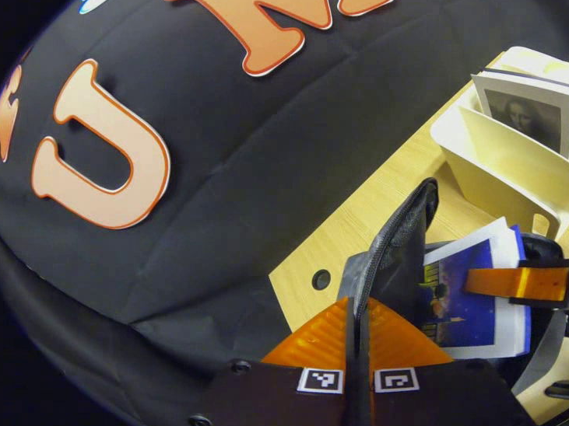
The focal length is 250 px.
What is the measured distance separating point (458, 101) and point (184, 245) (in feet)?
2.04

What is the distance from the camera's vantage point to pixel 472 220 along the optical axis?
369 mm

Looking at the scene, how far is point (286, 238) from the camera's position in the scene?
639 mm

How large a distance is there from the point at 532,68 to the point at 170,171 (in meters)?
0.69

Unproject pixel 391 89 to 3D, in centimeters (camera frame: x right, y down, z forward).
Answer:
(22.5, -31.9, 45.5)

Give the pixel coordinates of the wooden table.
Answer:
(359,222)

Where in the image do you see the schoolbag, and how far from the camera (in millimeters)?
(398, 258), 144 millimeters

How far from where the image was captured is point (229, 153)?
438mm

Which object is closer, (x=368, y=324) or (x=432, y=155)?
(x=368, y=324)

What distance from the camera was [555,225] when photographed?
6.55 inches

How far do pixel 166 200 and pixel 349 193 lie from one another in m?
0.45

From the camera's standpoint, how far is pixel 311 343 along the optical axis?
0.09 m

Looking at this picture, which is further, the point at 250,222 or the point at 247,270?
the point at 247,270

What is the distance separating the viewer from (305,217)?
2.035ft

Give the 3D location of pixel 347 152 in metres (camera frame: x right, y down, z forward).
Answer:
(0.141, -0.158, 0.542)

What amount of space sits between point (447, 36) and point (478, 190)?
0.47 m

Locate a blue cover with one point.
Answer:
(475, 324)

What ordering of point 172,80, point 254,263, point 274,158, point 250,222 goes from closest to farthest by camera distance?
point 172,80 < point 274,158 < point 250,222 < point 254,263

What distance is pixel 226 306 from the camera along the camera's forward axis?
70.2 cm

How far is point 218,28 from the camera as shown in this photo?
27.7cm
